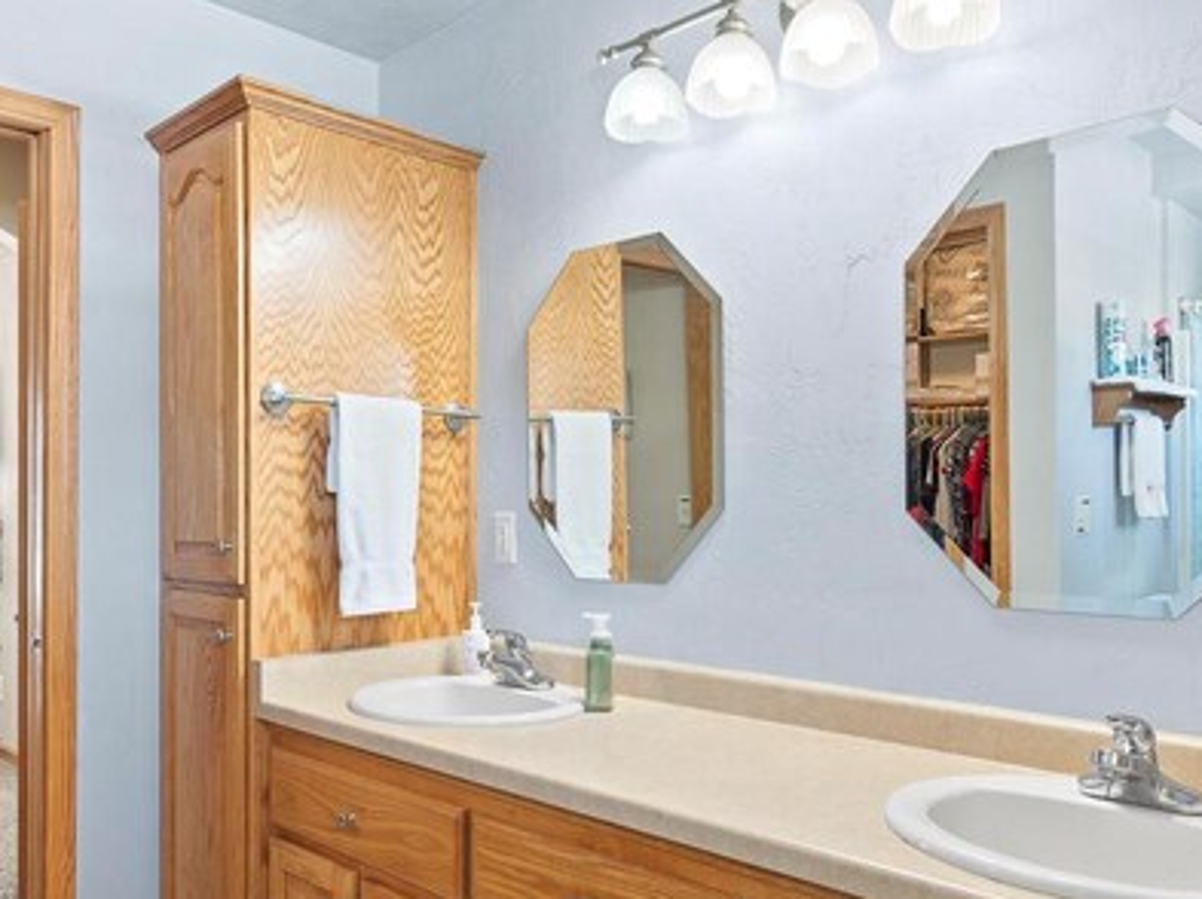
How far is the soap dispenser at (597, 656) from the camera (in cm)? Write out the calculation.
Edge pixels: (601, 612), (598, 713)
Physical size: about 18.9 cm
Size in pixels = sqrt((601 - 598)^2 + (713 - 612)^2) = 101 px
Focal length: about 1060 px
Distance from the camera = focal length * physical size / size in pixels = 1060 * 18.9 / 101 = 198.4 cm
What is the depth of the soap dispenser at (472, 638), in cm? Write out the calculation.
Edge pixels: (474, 601), (473, 676)
Physical size: about 16.1 cm
Size in pixels = sqrt((474 - 473)^2 + (676 - 601)^2) = 75 px
Distance from the camera = focal length * physical size / size in pixels = 1060 * 16.1 / 75 = 227.5 cm
